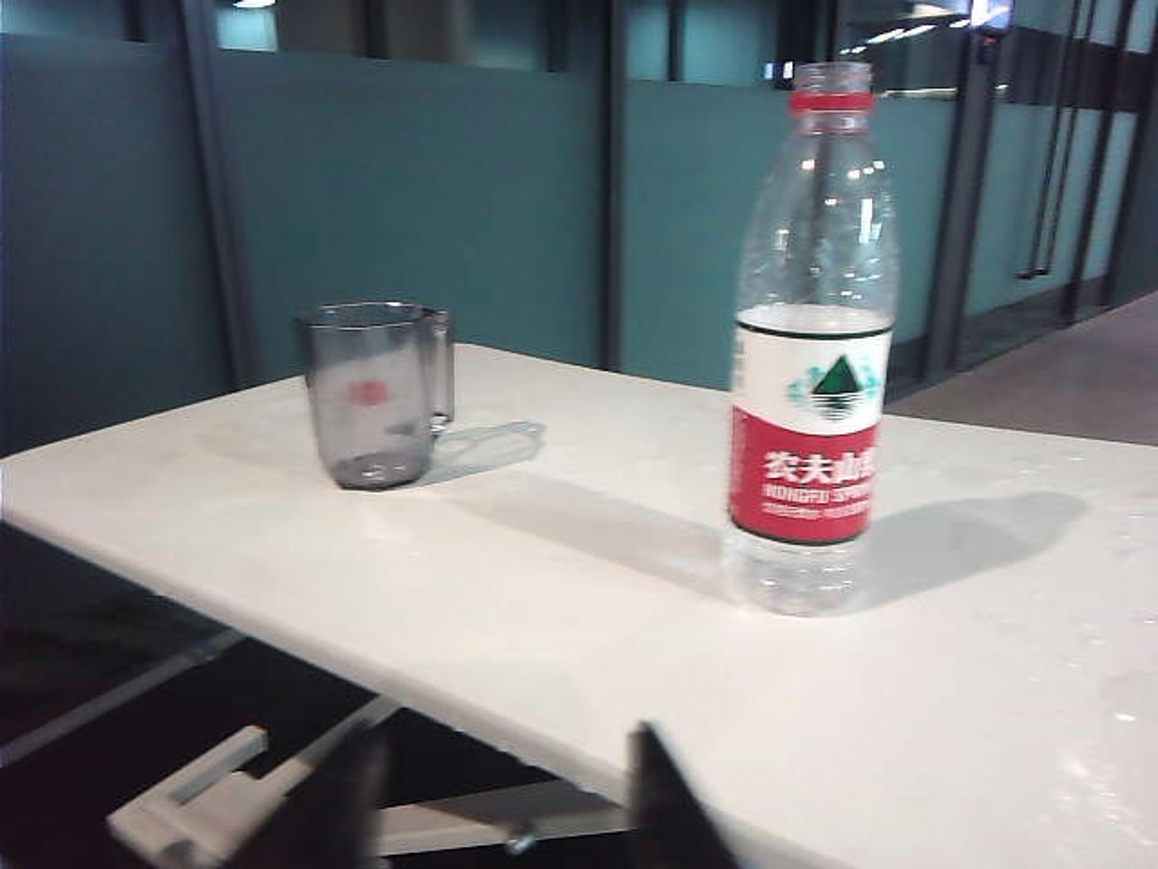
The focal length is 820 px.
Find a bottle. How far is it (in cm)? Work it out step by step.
Location: (818, 267)
Opposite edges: (781, 611), (842, 62)
Size in the image = √((842 - 781)² + (611 - 62)²) = 552 px
Physical size ≈ 23.0 cm
Distance from the camera = focal length × physical size / size in the image = 820 × 23.0 / 552 = 34.2 cm
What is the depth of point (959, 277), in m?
3.93
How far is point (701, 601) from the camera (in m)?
0.39
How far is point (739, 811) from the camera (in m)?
0.27
